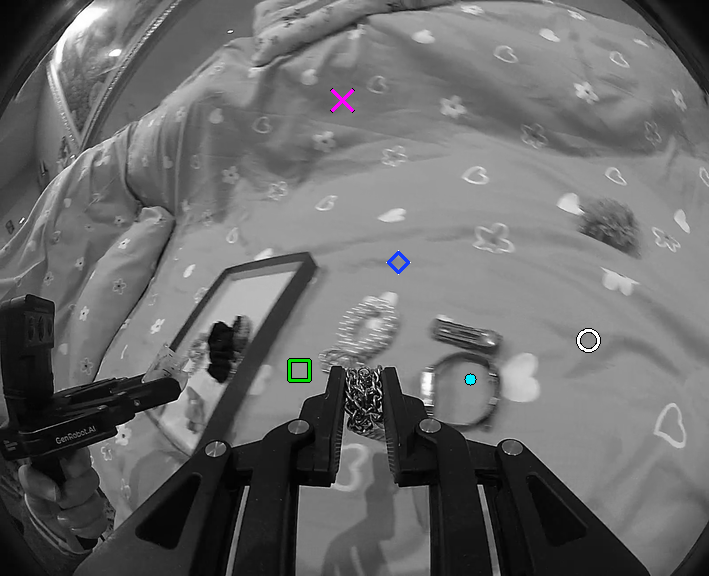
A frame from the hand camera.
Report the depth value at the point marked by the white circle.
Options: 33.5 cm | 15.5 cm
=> 15.5 cm
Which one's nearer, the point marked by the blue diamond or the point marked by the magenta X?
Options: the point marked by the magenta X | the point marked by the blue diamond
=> the point marked by the blue diamond
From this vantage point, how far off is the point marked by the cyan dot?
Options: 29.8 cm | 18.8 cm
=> 18.8 cm
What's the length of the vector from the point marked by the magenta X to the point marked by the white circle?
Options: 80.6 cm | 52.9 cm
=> 52.9 cm
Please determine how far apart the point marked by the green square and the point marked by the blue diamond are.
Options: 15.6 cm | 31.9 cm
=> 15.6 cm
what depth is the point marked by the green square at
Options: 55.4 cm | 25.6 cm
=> 25.6 cm
